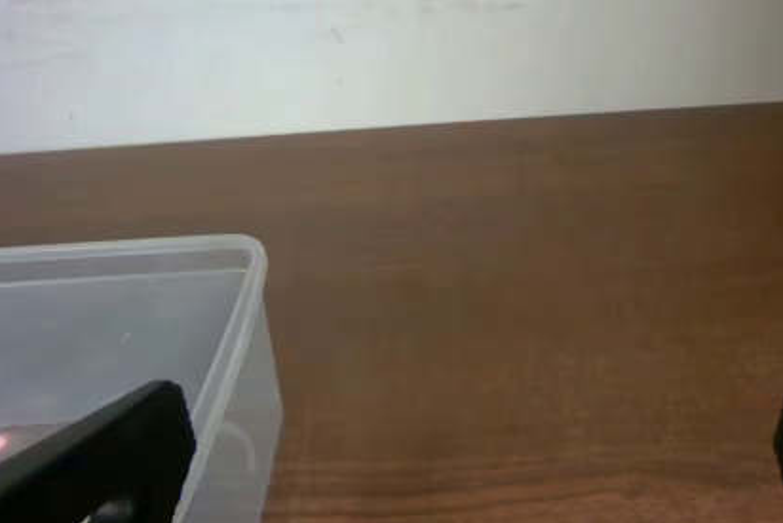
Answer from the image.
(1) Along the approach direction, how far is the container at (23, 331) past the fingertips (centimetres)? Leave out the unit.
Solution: 15.8
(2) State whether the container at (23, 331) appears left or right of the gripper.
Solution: left
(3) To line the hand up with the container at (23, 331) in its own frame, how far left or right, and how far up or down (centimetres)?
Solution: left: 21.3, down: 11.0
